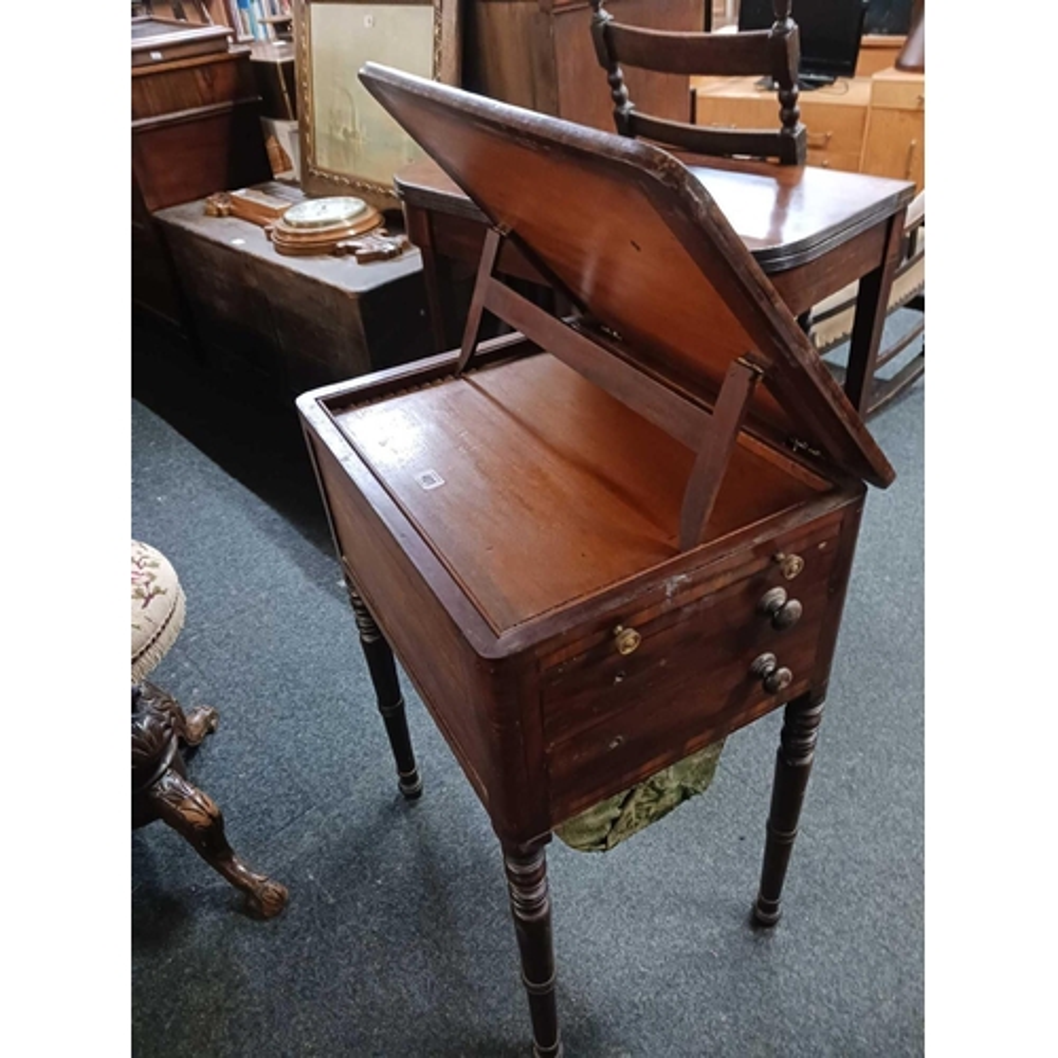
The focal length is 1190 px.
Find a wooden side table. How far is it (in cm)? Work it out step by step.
Pixel: (756, 206)
Opposite edges: (409, 235), (900, 244)
Size in pixels = sqrt((900 - 409)^2 + (244 - 235)^2) = 491 px
Actual size ≈ 68.4 cm
Depth = focal length * actual size / size in pixels = 1190 * 68.4 / 491 = 165.8 cm
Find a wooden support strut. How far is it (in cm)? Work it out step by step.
Pixel: (625, 386)
Opposite edges: (477, 280), (726, 458)
Size in pixels = sqrt((726 - 477)^2 + (458 - 280)^2) = 306 px
Actual size ≈ 30.7 cm
Depth = focal length * actual size / size in pixels = 1190 * 30.7 / 306 = 119.4 cm
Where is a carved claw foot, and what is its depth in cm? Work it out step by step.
Pixel: (212, 838)
Opposite edges: (159, 779), (278, 913)
Size in pixels = sqrt((278 - 159)^2 + (913 - 779)^2) = 179 px
Actual size ≈ 24.3 cm
Depth = focal length * actual size / size in pixels = 1190 * 24.3 / 179 = 161.5 cm
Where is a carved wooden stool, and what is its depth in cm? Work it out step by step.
Pixel: (174, 731)
Opposite edges: (132, 544), (254, 913)
Size in pixels = sqrt((254 - 132)^2 + (913 - 544)^2) = 389 px
Actual size ≈ 53.1 cm
Depth = focal length * actual size / size in pixels = 1190 * 53.1 / 389 = 162.4 cm
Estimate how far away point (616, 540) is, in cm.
119.2
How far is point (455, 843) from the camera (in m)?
1.76
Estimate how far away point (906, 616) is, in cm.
205.9
